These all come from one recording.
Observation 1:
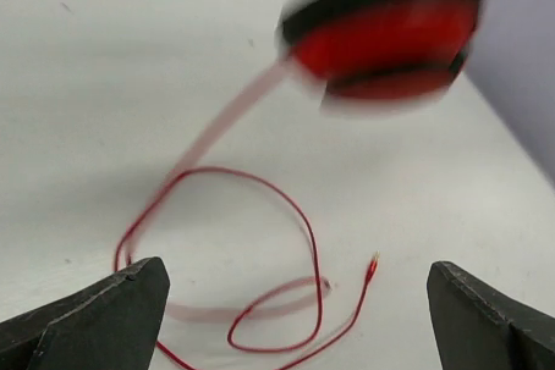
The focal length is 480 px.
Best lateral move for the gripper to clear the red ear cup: left.
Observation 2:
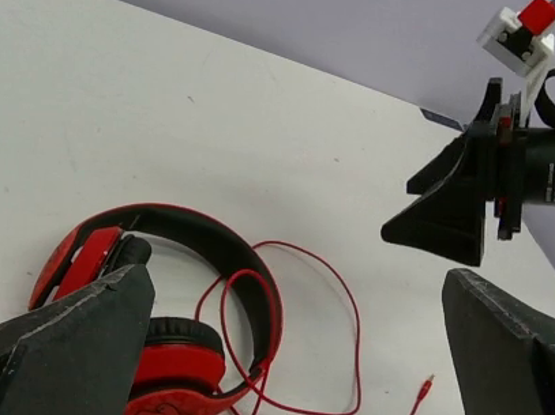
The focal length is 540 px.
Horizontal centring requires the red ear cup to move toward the right.
